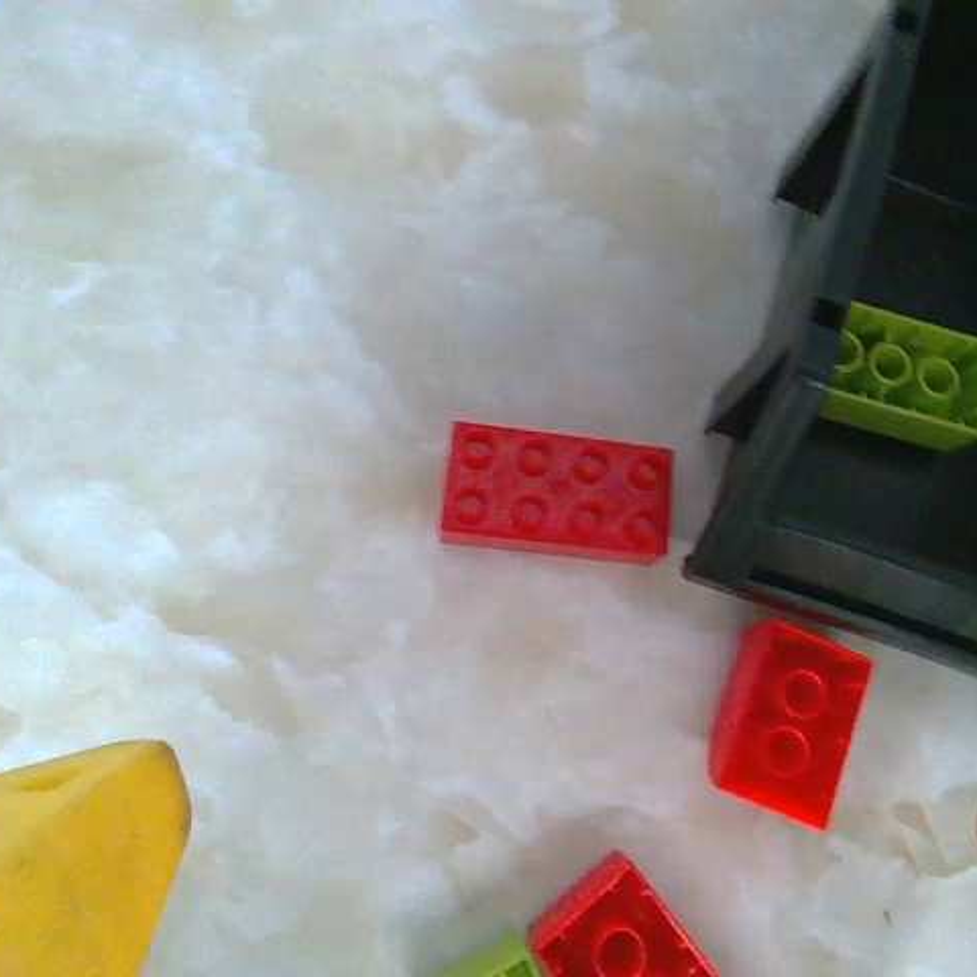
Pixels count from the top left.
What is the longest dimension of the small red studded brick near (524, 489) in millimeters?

62 mm.

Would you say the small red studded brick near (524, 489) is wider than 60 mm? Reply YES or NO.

NO.

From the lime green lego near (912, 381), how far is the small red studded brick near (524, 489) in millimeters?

124 mm.

